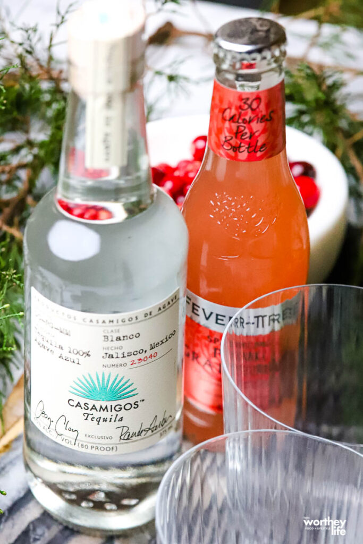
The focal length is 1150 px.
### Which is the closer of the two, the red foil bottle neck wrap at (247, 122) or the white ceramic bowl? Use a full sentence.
Of the two, the red foil bottle neck wrap at (247, 122) and the white ceramic bowl, the one nearest the camera is the red foil bottle neck wrap.

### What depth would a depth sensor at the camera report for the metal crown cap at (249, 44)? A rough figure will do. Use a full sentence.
The depth of the metal crown cap at (249, 44) is 450 mm.

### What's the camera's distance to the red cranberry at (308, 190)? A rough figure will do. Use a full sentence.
Measured from the camera, the red cranberry at (308, 190) is 606 mm away.

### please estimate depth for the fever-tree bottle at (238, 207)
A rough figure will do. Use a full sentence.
The range from the camera to the fever-tree bottle at (238, 207) is 503 mm.

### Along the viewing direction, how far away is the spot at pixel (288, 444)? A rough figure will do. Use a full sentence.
The camera is separated from the spot at pixel (288, 444) by 453 mm.

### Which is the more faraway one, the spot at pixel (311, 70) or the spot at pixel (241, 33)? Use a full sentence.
When the spot at pixel (311, 70) and the spot at pixel (241, 33) are compared by camera distance, the farther is the spot at pixel (311, 70).

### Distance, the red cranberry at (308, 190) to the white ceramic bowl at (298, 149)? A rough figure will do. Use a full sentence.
Between the red cranberry at (308, 190) and the white ceramic bowl at (298, 149), the distance is 52 mm.

